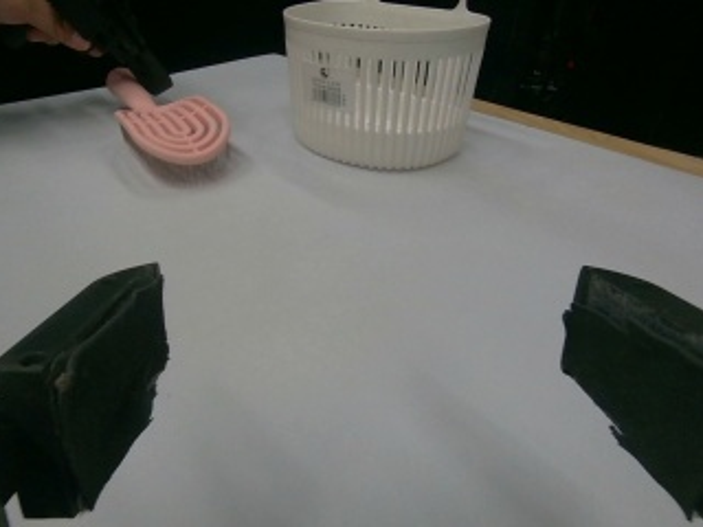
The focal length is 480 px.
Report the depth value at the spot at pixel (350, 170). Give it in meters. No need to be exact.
0.37 metres
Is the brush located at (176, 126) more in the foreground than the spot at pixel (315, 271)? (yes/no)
no
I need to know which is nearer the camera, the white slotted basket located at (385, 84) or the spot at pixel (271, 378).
the spot at pixel (271, 378)
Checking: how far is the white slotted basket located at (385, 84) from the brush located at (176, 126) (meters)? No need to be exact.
0.16 metres
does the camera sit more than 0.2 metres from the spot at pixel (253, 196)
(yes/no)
yes
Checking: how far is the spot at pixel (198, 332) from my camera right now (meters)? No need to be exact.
0.22 metres
